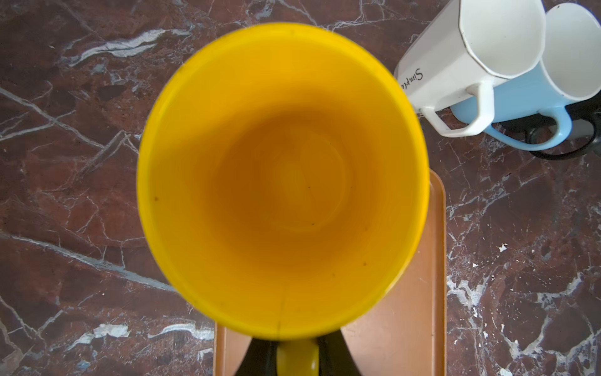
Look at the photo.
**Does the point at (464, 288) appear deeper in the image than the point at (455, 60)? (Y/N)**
Y

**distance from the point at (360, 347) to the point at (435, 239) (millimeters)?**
157 mm

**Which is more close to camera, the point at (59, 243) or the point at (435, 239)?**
the point at (59, 243)

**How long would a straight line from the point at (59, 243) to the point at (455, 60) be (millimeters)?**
400 mm

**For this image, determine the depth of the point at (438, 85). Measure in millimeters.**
200 mm

